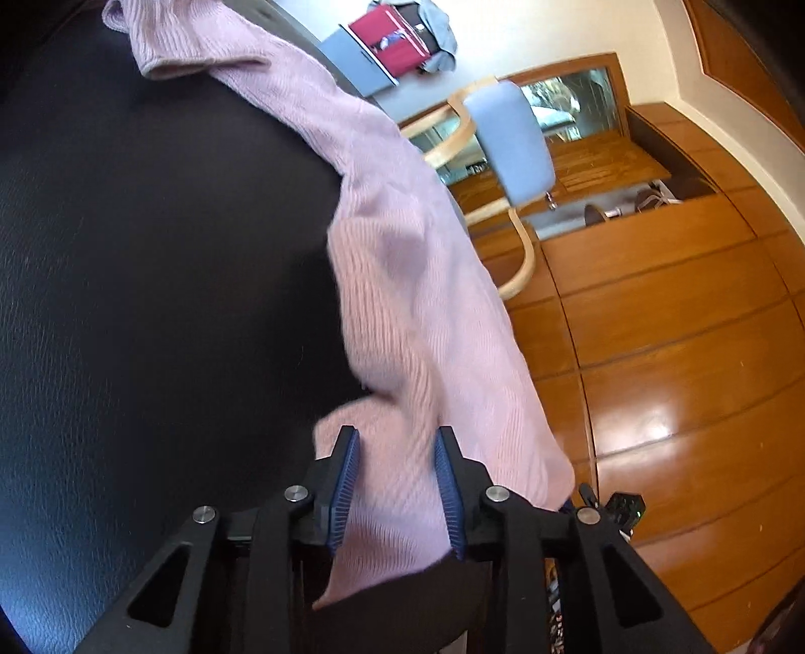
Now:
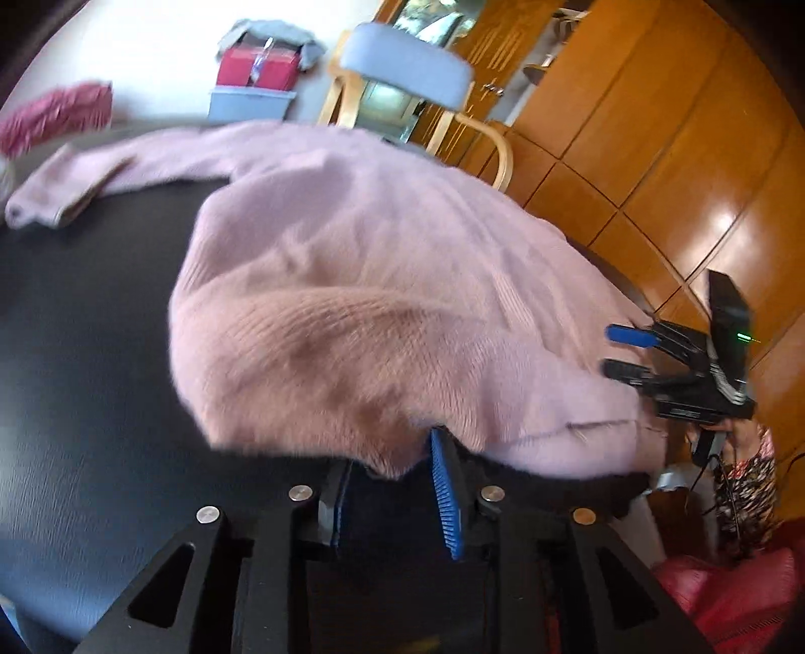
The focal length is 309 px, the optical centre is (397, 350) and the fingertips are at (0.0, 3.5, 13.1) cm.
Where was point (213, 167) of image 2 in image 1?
[331, 150]
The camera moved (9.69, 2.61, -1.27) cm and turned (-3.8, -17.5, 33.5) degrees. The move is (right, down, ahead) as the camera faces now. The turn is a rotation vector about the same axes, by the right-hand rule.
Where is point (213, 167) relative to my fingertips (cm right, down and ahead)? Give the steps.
Match in image 1: (331, 150)
Lens distortion: too large to triangulate
Depth ≈ 19.6 cm
Right of the camera ≈ -15.8 cm
Down from the camera ≈ -15.8 cm
From the fingertips = (right, down, depth) - fingertips = (-15.8, -15.8, 19.6) - (0.0, 3.5, 13.1) = (-15.8, -19.3, 6.5) cm
Between the fingers? no
